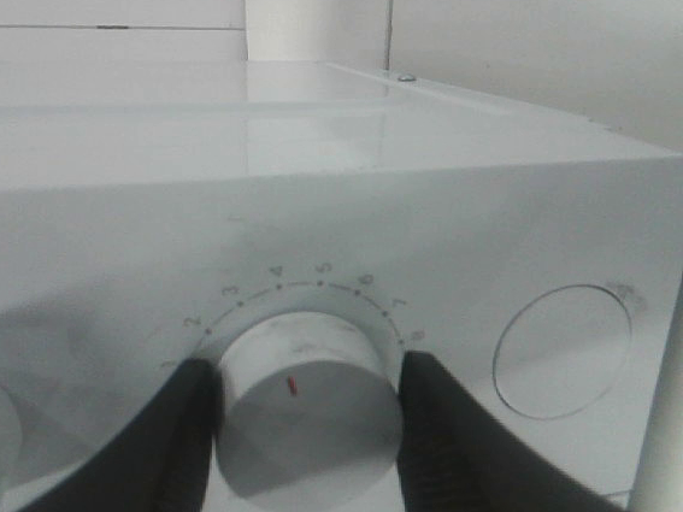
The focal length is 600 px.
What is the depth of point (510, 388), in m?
0.14
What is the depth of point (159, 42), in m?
0.72
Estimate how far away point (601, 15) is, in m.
0.19
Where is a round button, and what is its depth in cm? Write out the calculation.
Location: (563, 349)
Edge pixels: (508, 406), (617, 297)
Size in the image = √((617 − 508)² + (406 − 297)²) = 154 px
Actual size ≈ 3.5 cm
Depth = focal length × actual size / size in the image = 600 × 3.5 / 154 = 13.6 cm
